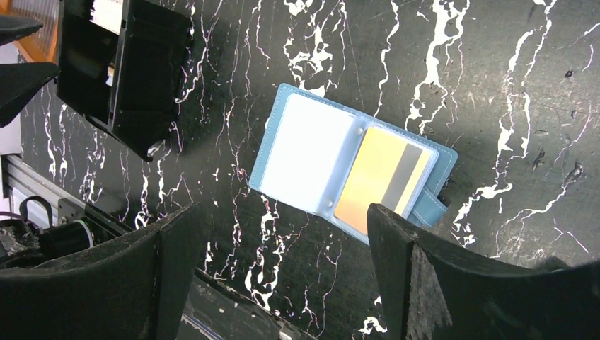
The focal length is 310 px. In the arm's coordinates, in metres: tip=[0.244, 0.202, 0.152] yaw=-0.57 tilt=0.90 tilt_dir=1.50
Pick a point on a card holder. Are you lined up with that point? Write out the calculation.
Card holder: at (303, 177)
Spot straight below the gripper: (365, 179)
Gap right in the image ≈ -0.054 m
Gap up in the image ≈ 0.000 m
Image right, in the arm's axes = (cos(yaw), sin(yaw)) = (cos(-0.57), sin(-0.57)) = (0.842, -0.540)
Image up, in the arm's axes = (-sin(yaw), cos(yaw)) = (0.540, 0.842)
Move = gap right * image right + gap up * image up = -0.054 * (0.842, -0.540) + 0.000 * (0.540, 0.842) = (-0.045, 0.029) m
Goal = tip + move = (0.244, 0.202) + (-0.045, 0.029) = (0.199, 0.231) m
Length of the move = sqrt((-0.045)^2 + 0.029^2) = 0.054 m
Lined up (within 0.02 m)? 0.054 >= 0.02, so no
